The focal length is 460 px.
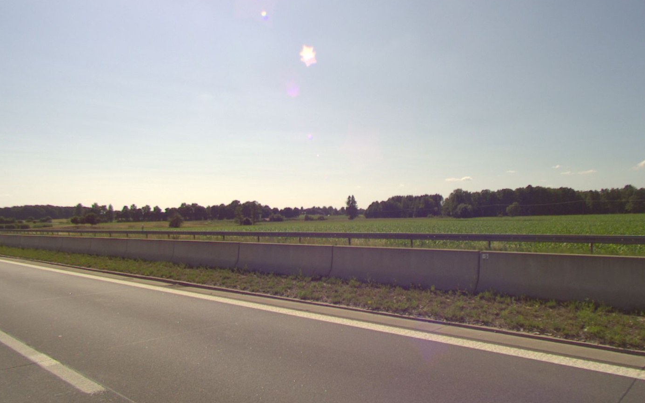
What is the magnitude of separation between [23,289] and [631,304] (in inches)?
494

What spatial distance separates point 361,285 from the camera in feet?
30.7

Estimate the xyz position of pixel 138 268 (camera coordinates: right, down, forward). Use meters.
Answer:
(-5.92, 2.11, 15.12)

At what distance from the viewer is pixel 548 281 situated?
7175 mm

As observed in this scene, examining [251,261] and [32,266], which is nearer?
[251,261]

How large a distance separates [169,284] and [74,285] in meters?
2.27

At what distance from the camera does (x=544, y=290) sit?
282 inches

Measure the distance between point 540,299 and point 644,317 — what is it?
56.2 inches

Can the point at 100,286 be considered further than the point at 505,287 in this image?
Yes

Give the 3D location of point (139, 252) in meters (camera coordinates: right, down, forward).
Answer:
(-6.55, 1.79, 16.87)

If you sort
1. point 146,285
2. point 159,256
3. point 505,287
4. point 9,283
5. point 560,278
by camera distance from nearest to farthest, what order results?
point 560,278 < point 505,287 < point 146,285 < point 9,283 < point 159,256

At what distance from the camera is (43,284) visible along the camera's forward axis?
1222 cm

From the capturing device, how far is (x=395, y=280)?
9068mm

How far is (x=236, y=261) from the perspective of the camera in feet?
42.1

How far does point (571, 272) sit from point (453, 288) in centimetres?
197

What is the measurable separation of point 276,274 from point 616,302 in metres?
7.29

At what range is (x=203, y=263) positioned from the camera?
45.1 ft

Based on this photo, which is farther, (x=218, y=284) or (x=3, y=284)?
(x=3, y=284)

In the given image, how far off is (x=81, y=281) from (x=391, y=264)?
8.86 metres

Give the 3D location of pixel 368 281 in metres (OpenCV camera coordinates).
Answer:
(0.95, 1.60, 9.45)

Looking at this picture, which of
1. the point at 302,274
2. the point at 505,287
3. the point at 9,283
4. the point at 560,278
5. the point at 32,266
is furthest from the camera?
the point at 32,266

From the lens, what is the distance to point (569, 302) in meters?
6.81

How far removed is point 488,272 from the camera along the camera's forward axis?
7842 mm
